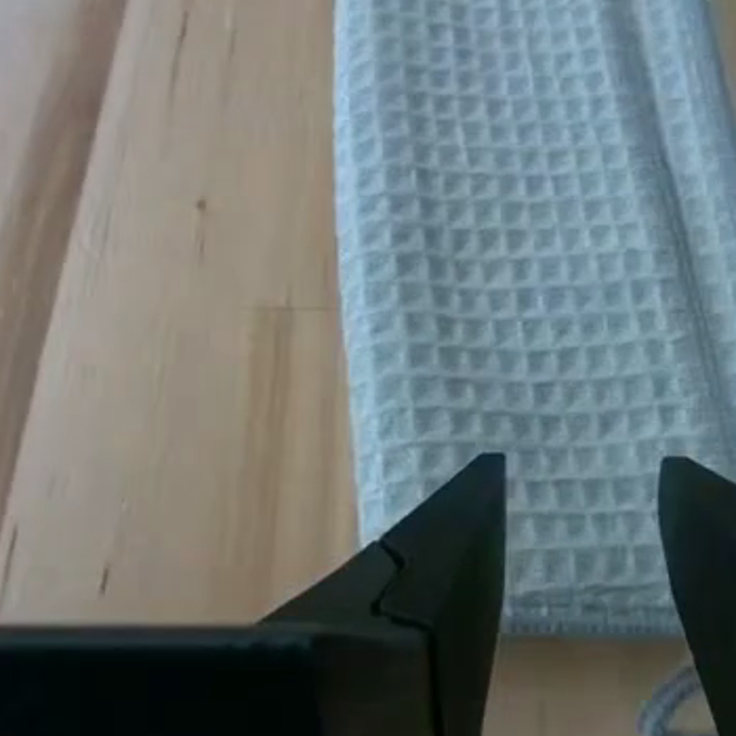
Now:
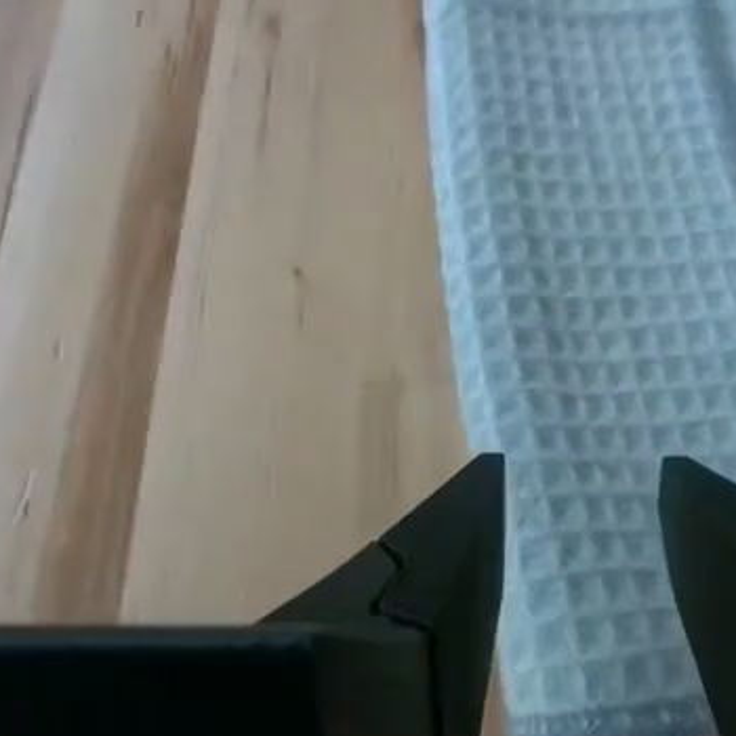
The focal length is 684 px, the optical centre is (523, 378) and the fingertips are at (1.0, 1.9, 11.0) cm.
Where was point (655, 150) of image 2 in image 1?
[552, 95]
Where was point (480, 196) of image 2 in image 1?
[373, 130]
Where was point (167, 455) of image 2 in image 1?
[60, 373]
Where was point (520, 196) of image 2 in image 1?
[414, 132]
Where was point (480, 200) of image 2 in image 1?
[373, 134]
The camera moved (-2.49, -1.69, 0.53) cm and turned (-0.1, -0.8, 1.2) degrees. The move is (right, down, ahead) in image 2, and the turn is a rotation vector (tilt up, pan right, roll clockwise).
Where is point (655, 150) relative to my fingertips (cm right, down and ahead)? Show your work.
Match in image 1: (552, 95)
Lens distortion: small
Corrected for the turn = (552, 95) rotated by (0.1, 0.8, -1.2) degrees = (556, 93)
Parallax in x = 556 - 655 = -99 px
Pixels from centre = 556 - 523 = 33 px
Depth = (focal length * move right - pixels from centre * move ahead) / parallax = (684 * (-2.49) - 33 * 0.53) / (-99) = (-1703.16 - 17.49) / (-99) = -1720.65 / (-99) = 17.4 cm
Right of the camera = (x - centre x) * depth / focal length = (655 - 523) * 17.4 / 684 = 3.4 cm
Down from the camera = (y - centre y) * depth / focal length = (150 - 378) * 17.4 / 684 = -5.8 cm
Offset = (right, down, depth) - fingertips = (3.4, -5.8, 17.4) - (1.0, 1.9, 11.0) = (2.4, -7.7, 6.4) cm
Would the fingertips close on that exact spot? no
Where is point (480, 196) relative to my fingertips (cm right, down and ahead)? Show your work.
Match in image 1: (373, 130)
Lens distortion: small
Corrected for the turn = (373, 130) rotated by (0.1, 0.8, -1.2) degrees = (378, 132)
Parallax in x = 378 - 480 = -102 px
Pixels from centre = 378 - 523 = -145 px
Depth = (focal length * move right - pixels from centre * move ahead) / parallax = (684 * (-2.49) - (-145) * 0.53) / (-102) = (-1703.16 - (-76.85)) / (-102) = -1626.31 / (-102) = 15.9 cm
Right of the camera = (x - centre x) * depth / focal length = (480 - 523) * 15.9 / 684 = -1.0 cm
Down from the camera = (y - centre y) * depth / focal length = (196 - 378) * 15.9 / 684 = -4.2 cm
Offset = (right, down, depth) - fingertips = (-1.0, -4.2, 15.9) - (1.0, 1.9, 11.0) = (-2.0, -6.1, 4.9) cm
Would the fingertips close on that exact spot? no
